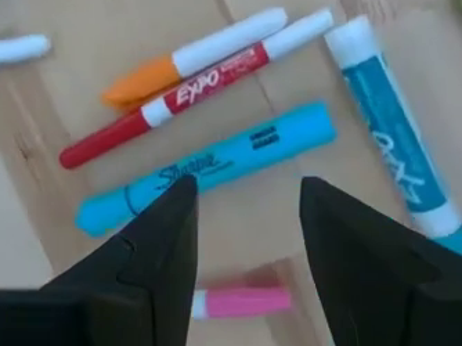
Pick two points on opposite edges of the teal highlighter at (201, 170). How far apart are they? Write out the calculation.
Actual span ≈ 12.1 cm
Edge pixels: (76, 221), (330, 118)
Apparent span = √((330 − 76)² + (221 − 118)²) = 274 px
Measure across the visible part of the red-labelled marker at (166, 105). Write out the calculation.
Actual span ≈ 13.6 cm
Edge pixels: (63, 164), (331, 14)
Apparent span = √((331 − 63)² + (164 − 14)²) = 307 px
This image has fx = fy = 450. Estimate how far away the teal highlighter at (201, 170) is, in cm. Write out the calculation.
Distance from the camera = focal length × actual span / apparent span = 450 × 12.1 / 274 = 19.9 cm
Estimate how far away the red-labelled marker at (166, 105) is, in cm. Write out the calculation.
Distance from the camera = focal length × actual span / apparent span = 450 × 13.6 / 307 = 19.9 cm
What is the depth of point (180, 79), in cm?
19.6
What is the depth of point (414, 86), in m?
0.186
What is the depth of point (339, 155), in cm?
19.4
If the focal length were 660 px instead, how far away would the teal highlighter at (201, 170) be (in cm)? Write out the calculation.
Distance from the camera = focal length × actual span / apparent span = 660 × 12.1 / 274 = 29.1 cm
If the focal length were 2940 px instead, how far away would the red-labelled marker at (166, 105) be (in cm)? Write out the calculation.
Distance from the camera = focal length × actual span / apparent span = 2940 × 13.6 / 307 = 130.2 cm
